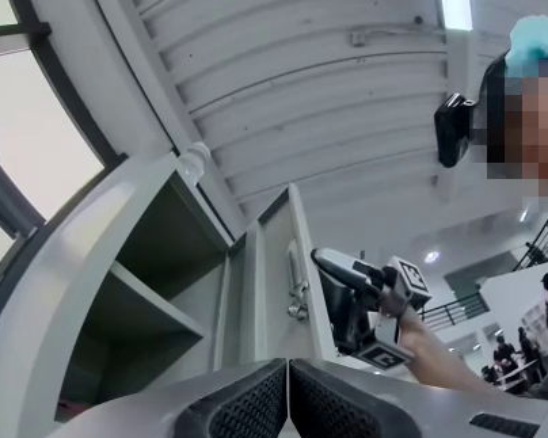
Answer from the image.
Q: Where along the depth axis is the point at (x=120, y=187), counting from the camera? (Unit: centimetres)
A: 37.5
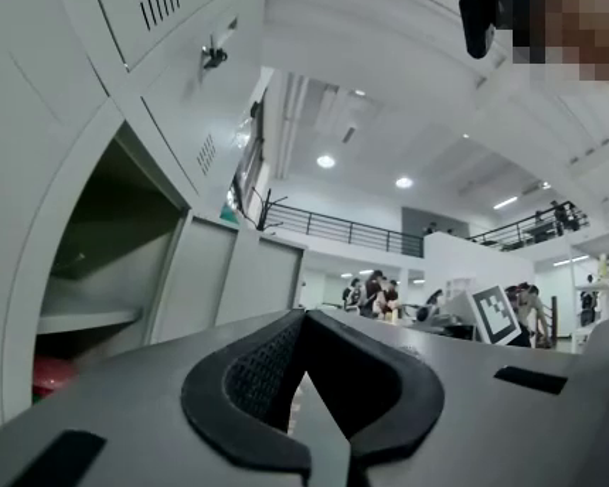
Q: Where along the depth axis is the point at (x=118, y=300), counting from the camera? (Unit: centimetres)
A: 35.2
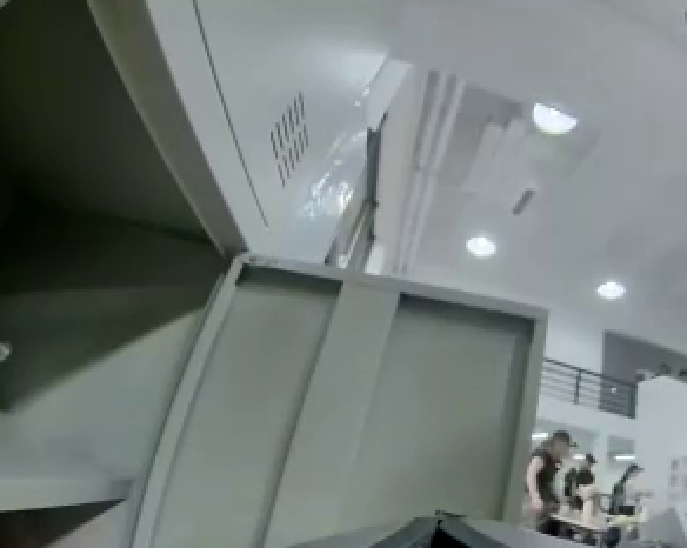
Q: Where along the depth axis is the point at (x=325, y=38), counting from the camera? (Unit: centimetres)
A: 32.0
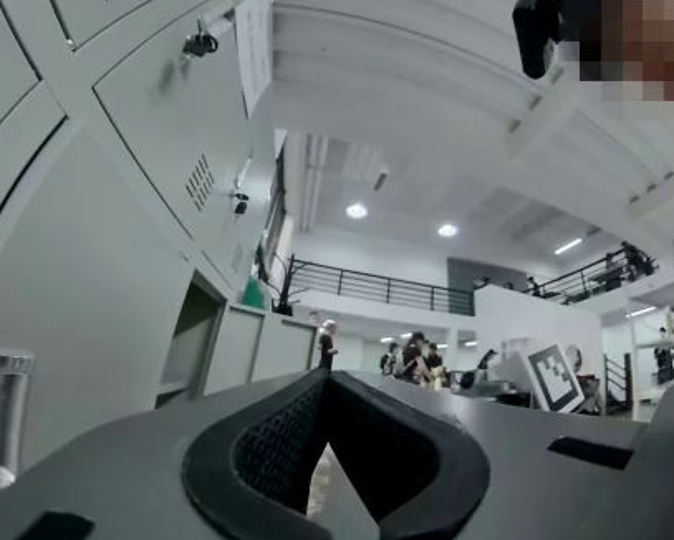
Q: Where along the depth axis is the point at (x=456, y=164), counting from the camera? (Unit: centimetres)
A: 158.4
